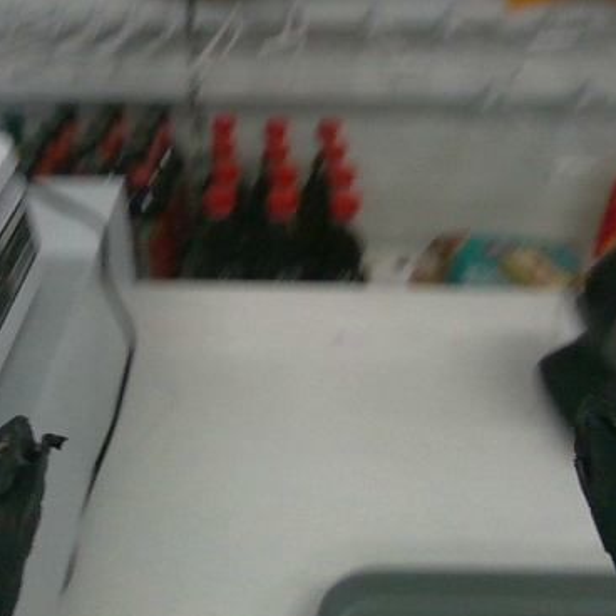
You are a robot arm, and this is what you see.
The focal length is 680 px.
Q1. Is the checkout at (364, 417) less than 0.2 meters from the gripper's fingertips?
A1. No

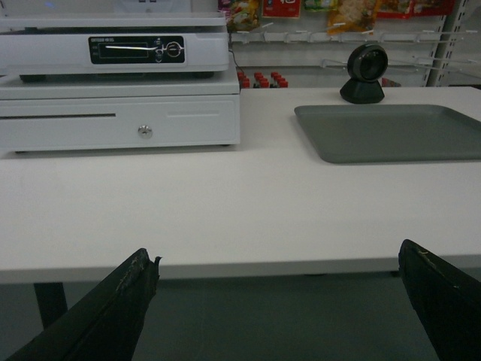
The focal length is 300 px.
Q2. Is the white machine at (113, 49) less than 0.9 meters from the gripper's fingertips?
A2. Yes

